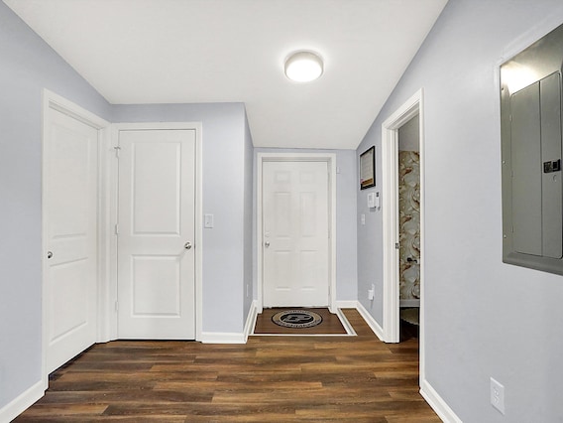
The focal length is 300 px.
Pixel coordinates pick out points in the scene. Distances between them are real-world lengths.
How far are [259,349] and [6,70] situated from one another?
264 cm

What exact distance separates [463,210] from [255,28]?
1.69 m

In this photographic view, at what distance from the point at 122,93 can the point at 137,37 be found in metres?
0.77

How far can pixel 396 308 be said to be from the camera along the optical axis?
2753 millimetres

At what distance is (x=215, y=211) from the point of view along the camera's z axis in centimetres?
276

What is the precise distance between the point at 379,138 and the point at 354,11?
1.36 metres

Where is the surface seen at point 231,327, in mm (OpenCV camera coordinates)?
(-464, 1069, 2743)

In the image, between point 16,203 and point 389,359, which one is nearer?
point 16,203

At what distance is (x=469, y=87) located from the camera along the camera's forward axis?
5.15ft

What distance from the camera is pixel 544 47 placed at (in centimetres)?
112

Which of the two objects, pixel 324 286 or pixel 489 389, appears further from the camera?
pixel 324 286

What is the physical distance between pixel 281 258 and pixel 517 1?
3181 mm

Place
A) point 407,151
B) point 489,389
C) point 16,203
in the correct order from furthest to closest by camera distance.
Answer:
point 407,151 > point 16,203 > point 489,389

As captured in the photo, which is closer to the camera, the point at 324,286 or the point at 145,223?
the point at 145,223

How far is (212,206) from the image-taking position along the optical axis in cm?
276

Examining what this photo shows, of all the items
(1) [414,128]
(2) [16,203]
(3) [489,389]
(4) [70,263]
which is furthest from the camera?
(1) [414,128]

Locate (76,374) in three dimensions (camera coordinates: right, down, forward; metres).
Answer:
(-1.52, 1.21, 2.19)

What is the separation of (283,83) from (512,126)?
175 cm

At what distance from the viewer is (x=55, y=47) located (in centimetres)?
205

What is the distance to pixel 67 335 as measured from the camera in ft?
7.71

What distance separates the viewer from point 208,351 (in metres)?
2.58

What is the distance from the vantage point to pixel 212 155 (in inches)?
109

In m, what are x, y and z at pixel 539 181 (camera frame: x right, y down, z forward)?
(0.99, -0.12, 1.15)
